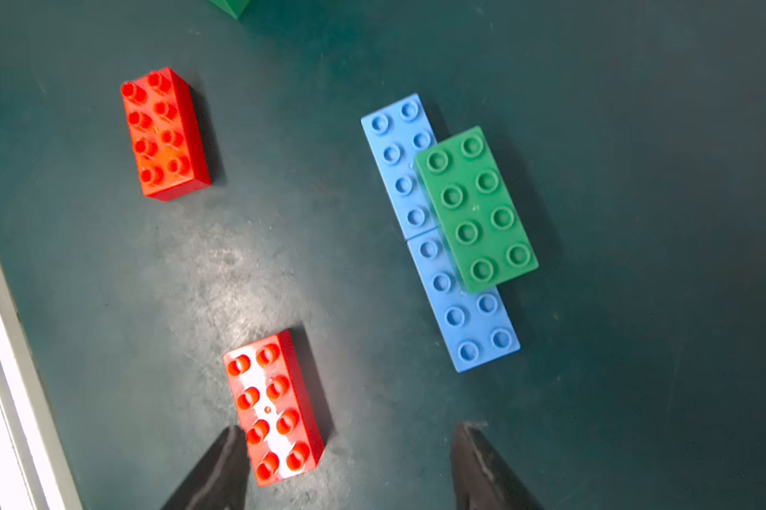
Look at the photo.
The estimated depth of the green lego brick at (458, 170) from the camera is 6.8 inches.
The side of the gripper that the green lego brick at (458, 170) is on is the right.
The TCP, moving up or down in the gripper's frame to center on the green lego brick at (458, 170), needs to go 1.5 inches up.
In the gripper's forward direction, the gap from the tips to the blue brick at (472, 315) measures 3.3 inches.
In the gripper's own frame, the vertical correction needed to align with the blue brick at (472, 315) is 0.9 inches down.
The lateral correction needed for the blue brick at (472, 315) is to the right.
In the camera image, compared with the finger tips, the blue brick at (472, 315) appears higher.
